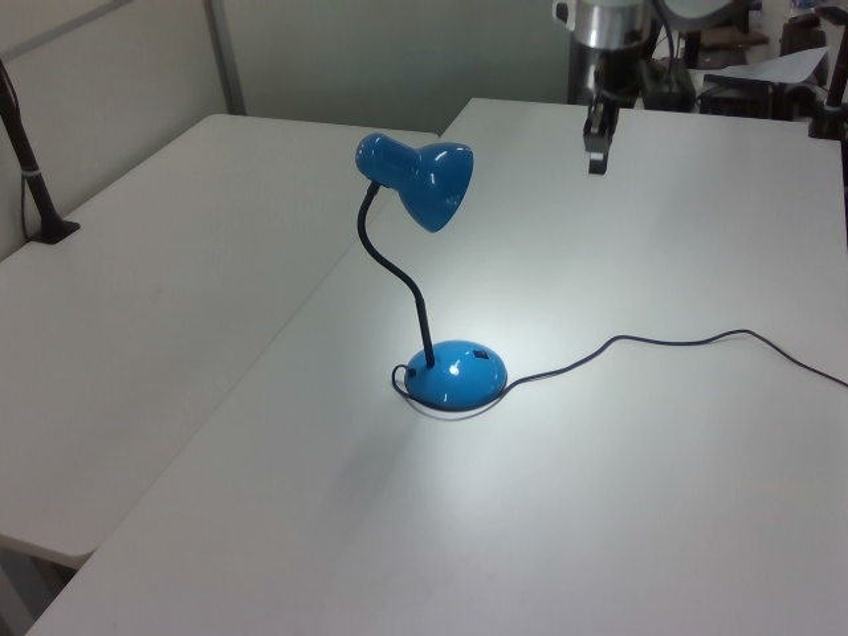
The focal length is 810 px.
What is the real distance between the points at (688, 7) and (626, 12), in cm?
11.9
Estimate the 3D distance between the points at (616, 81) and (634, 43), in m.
0.049
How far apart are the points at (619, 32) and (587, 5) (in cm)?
4.7
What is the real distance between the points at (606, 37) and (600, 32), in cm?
0.9
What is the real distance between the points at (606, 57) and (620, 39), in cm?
4.9
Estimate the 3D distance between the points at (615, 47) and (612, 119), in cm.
10.5
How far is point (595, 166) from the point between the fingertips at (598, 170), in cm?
1.8
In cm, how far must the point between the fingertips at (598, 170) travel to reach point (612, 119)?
8.7
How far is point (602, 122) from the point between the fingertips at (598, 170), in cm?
9.0
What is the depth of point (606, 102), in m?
0.979
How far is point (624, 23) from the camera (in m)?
0.910
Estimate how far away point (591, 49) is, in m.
0.964
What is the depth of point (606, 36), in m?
0.923
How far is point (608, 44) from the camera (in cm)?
92.8
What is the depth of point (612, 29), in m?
0.916
